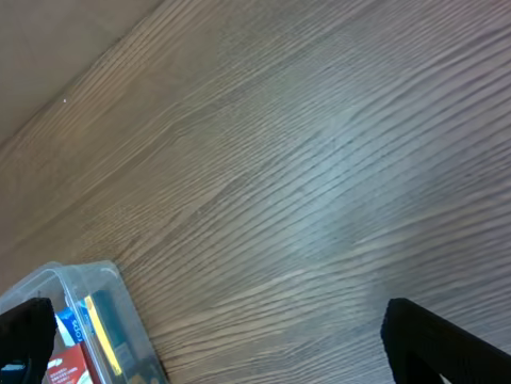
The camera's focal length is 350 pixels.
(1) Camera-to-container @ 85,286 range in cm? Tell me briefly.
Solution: 41.9 cm from the camera.
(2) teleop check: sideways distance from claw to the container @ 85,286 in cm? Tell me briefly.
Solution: 15.8 cm left.
